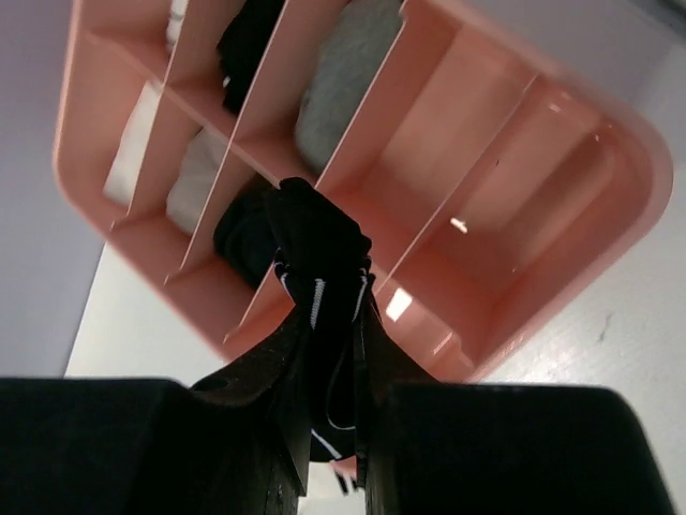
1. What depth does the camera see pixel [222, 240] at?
28.2 centimetres
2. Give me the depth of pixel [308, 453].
10.8 centimetres
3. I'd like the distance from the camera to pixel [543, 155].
22.3 centimetres
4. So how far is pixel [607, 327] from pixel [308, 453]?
20.0 centimetres
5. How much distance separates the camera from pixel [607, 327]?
23.4 centimetres
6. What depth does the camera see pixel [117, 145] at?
31.1 centimetres
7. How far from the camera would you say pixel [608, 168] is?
21.0 centimetres
